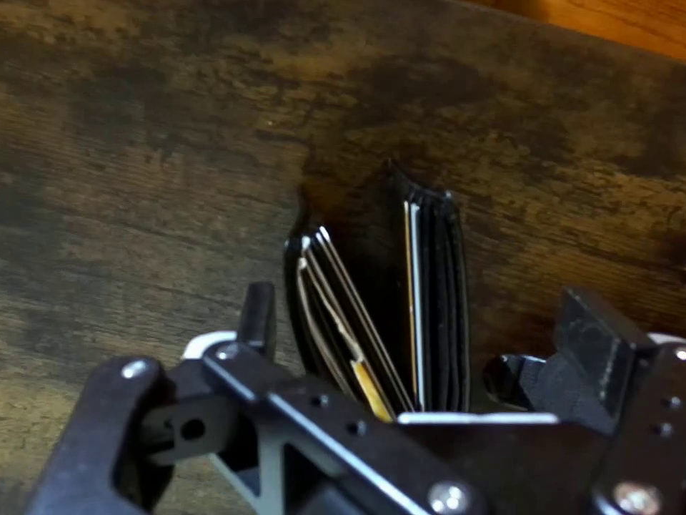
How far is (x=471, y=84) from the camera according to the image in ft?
0.76

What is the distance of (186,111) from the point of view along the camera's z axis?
0.756 feet

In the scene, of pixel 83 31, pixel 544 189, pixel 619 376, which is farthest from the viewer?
pixel 544 189

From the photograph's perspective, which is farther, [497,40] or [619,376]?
[497,40]

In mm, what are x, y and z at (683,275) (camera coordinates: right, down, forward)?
(166, 9, 264)

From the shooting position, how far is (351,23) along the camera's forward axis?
22.3 centimetres

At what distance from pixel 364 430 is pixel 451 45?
0.19m

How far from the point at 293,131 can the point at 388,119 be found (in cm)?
4.3

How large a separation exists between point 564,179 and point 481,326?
8.0 centimetres

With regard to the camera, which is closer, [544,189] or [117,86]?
[117,86]

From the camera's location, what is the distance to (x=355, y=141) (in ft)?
0.78

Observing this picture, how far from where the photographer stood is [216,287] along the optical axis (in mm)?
255

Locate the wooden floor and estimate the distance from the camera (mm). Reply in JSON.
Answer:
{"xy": [667, 28], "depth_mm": 229}

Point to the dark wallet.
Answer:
[442, 307]

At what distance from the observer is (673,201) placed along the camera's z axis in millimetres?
252

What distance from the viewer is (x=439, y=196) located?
227mm

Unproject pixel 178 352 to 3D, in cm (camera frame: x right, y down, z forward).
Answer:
(-8.5, 4.9, 26.5)

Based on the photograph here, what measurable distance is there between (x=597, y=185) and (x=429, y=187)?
7.9 centimetres

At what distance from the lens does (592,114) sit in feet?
0.78
